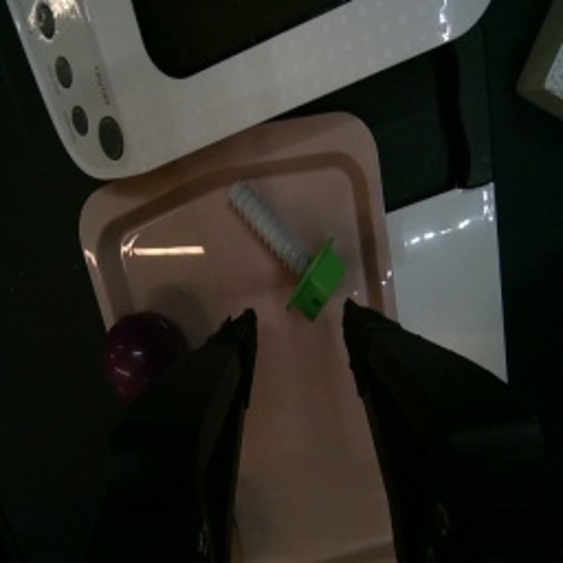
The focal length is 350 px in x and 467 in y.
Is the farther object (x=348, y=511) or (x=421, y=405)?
(x=348, y=511)

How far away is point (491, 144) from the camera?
150mm

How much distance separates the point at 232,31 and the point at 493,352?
17.1cm

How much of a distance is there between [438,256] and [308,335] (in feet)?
0.235

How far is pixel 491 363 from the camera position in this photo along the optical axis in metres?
0.181

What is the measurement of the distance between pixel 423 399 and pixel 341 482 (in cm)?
14.5

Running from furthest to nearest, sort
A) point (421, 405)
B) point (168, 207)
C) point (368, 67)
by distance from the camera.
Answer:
point (168, 207) → point (368, 67) → point (421, 405)

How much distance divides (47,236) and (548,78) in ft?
0.784

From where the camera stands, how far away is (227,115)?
0.431 ft

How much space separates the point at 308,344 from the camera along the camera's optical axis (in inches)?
7.36

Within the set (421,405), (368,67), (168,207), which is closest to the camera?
(421,405)

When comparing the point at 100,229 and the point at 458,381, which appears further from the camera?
the point at 100,229

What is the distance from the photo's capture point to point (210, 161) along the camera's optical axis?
158 millimetres

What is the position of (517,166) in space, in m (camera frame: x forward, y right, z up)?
(0.160, 0.111, 0.041)

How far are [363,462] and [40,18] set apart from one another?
22.1cm

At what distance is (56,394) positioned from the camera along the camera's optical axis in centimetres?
20.5

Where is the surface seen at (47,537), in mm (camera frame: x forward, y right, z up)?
(231, -158, -129)

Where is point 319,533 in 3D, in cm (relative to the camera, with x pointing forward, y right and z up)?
(21.6, 2.5, -11.8)

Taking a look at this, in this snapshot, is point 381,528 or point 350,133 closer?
point 350,133

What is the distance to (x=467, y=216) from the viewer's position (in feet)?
0.536

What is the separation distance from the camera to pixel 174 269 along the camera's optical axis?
7.17 inches

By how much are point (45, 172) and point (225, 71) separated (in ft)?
0.370

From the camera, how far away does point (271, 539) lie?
219 millimetres
